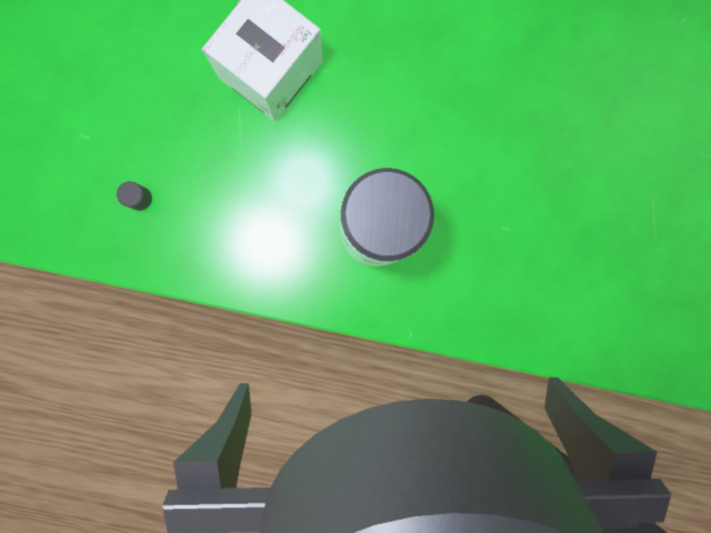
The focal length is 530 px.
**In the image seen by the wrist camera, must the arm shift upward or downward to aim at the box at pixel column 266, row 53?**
Up

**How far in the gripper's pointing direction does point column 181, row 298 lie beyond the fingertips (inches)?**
11.7 in

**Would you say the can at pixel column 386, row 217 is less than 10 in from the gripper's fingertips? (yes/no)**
Yes

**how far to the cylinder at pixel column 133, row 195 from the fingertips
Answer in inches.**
14.4 in

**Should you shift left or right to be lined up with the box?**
Left

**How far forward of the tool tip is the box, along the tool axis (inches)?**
12.4 in

